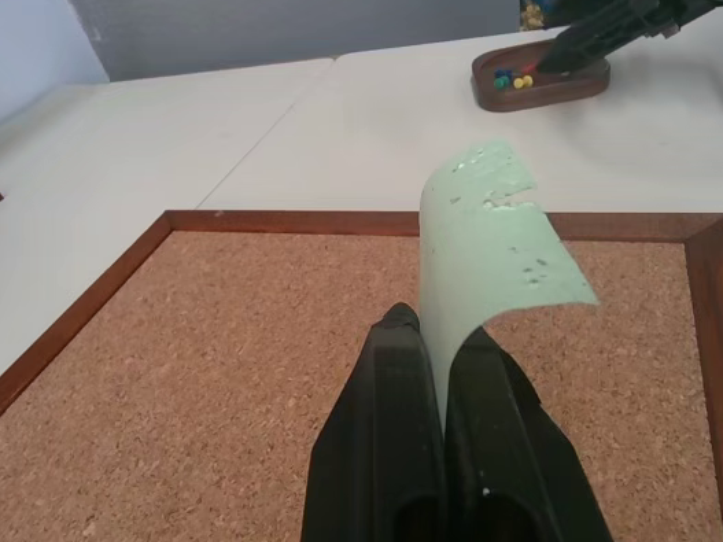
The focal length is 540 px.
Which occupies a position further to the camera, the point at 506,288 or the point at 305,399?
the point at 305,399

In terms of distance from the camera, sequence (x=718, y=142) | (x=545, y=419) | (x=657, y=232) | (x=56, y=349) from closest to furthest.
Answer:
(x=545, y=419) < (x=657, y=232) < (x=56, y=349) < (x=718, y=142)

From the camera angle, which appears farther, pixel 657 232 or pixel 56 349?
pixel 56 349

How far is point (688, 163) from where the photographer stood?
265mm

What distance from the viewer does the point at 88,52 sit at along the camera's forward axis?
748mm

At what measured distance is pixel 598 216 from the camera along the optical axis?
232mm

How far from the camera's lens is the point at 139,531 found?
167 mm

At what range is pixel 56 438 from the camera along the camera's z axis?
0.677 ft

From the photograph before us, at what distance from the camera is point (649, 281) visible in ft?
0.654

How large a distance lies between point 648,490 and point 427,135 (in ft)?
0.886

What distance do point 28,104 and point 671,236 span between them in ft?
2.424

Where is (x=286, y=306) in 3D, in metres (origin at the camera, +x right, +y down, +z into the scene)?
(-0.032, 0.016, 0.236)

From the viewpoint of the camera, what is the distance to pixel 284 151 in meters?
0.395

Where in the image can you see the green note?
[495, 244]

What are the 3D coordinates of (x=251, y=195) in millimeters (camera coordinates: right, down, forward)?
(-70, -48, 352)

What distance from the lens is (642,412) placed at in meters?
0.159

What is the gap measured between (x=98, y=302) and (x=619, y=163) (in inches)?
10.83

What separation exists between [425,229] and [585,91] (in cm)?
29.6
